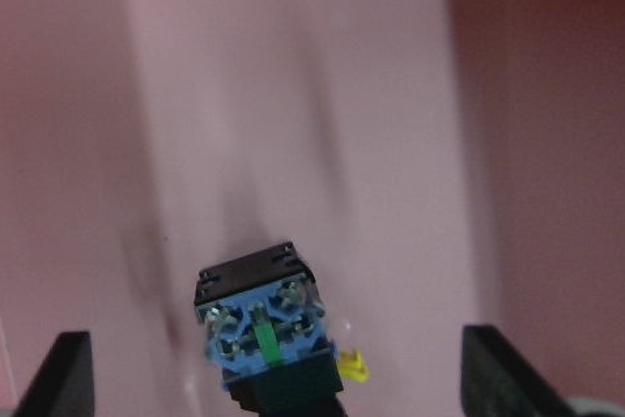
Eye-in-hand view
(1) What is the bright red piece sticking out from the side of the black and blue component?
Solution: That piece is yellow, not red.
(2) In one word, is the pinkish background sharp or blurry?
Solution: Blurry
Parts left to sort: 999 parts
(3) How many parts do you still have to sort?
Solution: 999 parts
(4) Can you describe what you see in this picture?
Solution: A small black and blue component with metal contacts, a green strip and a yellow piece sits on a pinkish surface, with dark gripper fingers at the lower left and right edges.
